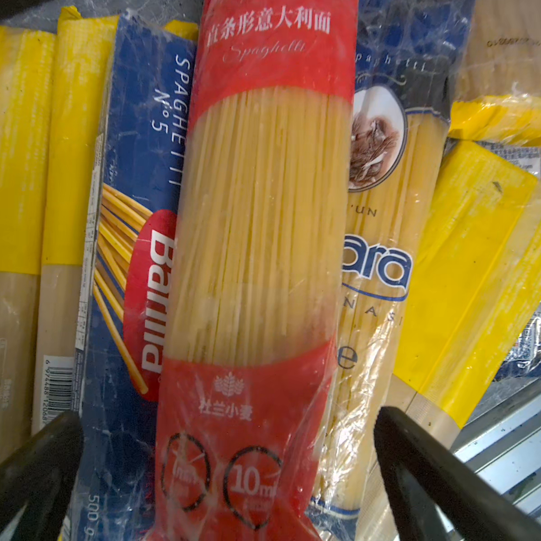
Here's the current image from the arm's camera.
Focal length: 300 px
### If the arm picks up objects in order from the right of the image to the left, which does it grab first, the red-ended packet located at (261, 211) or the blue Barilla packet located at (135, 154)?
the red-ended packet

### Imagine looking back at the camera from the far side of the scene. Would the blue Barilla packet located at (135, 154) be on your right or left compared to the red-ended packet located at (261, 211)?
right

